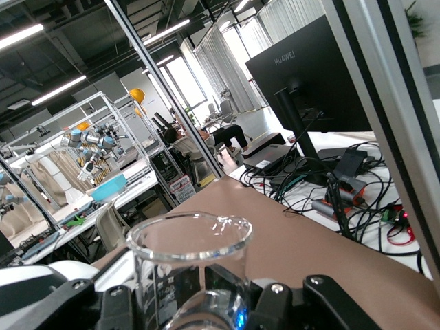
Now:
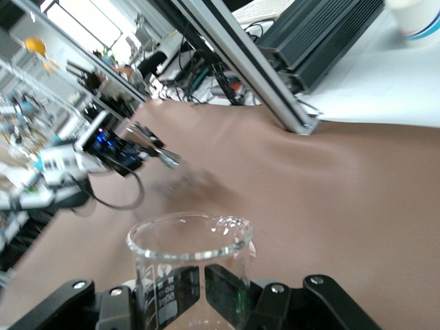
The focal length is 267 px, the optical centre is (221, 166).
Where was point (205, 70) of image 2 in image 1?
[304, 175]
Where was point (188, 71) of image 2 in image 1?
[281, 167]
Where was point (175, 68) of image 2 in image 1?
[266, 158]
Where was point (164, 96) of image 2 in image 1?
[246, 182]
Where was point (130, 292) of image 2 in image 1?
on the gripper
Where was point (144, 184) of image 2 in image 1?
hidden
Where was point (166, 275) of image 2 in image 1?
moved
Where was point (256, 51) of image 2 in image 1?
out of view
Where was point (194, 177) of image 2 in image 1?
hidden
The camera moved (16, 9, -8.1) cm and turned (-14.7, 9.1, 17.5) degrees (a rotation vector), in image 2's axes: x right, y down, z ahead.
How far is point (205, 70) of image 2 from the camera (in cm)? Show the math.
Match in image 1: (304, 175)
Lens distortion: small
Corrected for the turn = (304, 175) rotated by (14.7, -9.1, -17.5) degrees = (250, 88)
Disparity in x = 250 - 205 = 45 px
Pixels from centre = 250 - 221 = 29 px
Depth = (focal length × move right - pixels from centre × move ahead) / disparity = (267 × 16 - 29 × (-8.1)) / 45 = (4272 - (-234.9)) / 45 = 4506.9 / 45 = 100.2 cm
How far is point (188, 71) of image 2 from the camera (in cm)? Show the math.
Match in image 1: (281, 167)
Lens distortion: small
Corrected for the turn = (281, 167) rotated by (14.7, -9.1, -17.5) degrees = (226, 86)
Disparity in x = 226 - 188 = 38 px
Pixels from centre = 226 - 221 = 5 px
Depth = (focal length × move right - pixels from centre × move ahead) / disparity = (267 × 16 - 5 × (-8.1)) / 38 = (4272 - (-40.5)) / 38 = 4312.5 / 38 = 113.5 cm
